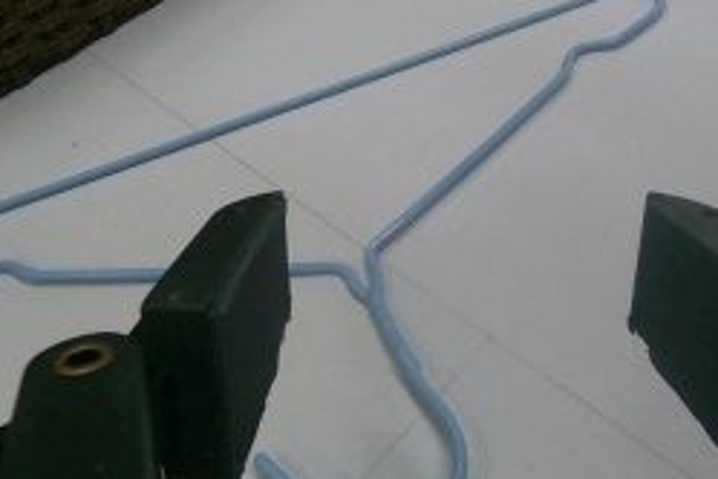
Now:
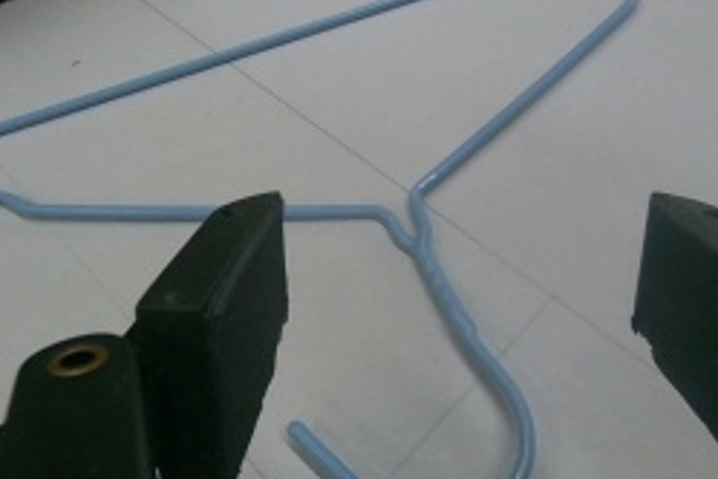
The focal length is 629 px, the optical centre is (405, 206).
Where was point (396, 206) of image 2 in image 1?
[354, 262]
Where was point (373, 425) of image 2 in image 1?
[329, 456]
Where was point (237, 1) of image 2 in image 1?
[219, 84]
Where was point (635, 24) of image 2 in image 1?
[568, 93]
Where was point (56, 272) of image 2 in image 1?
[54, 330]
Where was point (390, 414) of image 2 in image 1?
[345, 445]
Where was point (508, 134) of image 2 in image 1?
[454, 194]
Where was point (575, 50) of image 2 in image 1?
[514, 118]
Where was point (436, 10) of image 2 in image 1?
[394, 86]
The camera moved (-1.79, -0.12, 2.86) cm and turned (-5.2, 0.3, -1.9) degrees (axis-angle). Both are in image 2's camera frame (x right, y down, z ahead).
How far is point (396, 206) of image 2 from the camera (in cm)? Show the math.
In image 1: (354, 262)
Lens distortion: small
Without the rotation = (354, 262) rotated by (5.2, -0.3, 1.9) degrees = (350, 203)
Parallax in x = 350 - 396 = -46 px
Pixels from centre = 350 - 405 = -55 px
Depth = (focal length * move right - pixels from centre * move ahead) / parallax = (629 * (-1.79) - (-55) * 2.86) / (-46) = (-1125.91 - (-157.3)) / (-46) = -968.61 / (-46) = 21.1 cm
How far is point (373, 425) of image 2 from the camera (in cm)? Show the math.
In image 1: (329, 456)
Lens distortion: small
Without the rotation = (329, 456) rotated by (5.2, -0.3, 1.9) degrees = (321, 390)
Parallax in x = 321 - 373 = -52 px
Pixels from centre = 321 - 405 = -84 px
Depth = (focal length * move right - pixels from centre * move ahead) / parallax = (629 * (-1.79) - (-84) * 2.86) / (-52) = (-1125.91 - (-240.24)) / (-52) = -885.67 / (-52) = 17.0 cm
